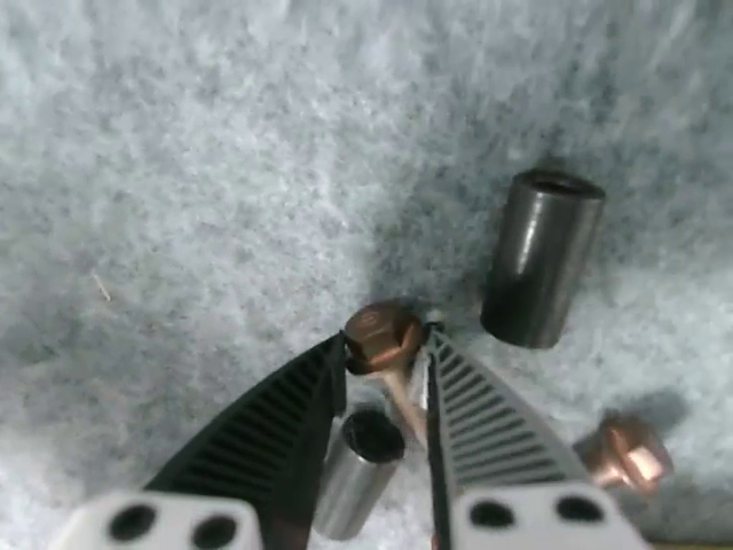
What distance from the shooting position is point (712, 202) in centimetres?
11.0

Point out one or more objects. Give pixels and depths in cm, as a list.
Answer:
- grey sleeve (357, 472): 13.2 cm
- black sleeve (541, 258): 10.3 cm
- copper bolt (380, 328): 11.5 cm

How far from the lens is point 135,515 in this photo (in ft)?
0.24

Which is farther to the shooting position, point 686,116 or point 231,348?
point 231,348

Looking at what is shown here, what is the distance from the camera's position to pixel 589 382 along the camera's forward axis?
0.13 meters

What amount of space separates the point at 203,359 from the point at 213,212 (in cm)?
4.1

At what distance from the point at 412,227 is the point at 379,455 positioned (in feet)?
0.20

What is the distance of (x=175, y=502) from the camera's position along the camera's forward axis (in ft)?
0.25

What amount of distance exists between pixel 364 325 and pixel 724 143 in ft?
0.27

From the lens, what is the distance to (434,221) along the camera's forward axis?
0.378 feet

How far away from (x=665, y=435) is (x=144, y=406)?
14.1cm

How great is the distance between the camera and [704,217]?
0.366 feet

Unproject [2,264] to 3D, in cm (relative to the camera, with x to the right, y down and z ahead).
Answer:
(-8.8, -0.2, 12.6)

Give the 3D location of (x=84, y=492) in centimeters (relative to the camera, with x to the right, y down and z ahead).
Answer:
(-8.6, 6.7, 15.8)

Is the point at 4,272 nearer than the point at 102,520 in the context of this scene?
No

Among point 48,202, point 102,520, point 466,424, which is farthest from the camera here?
point 48,202

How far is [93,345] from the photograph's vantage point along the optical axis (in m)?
0.14

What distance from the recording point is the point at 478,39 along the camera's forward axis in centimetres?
9.9
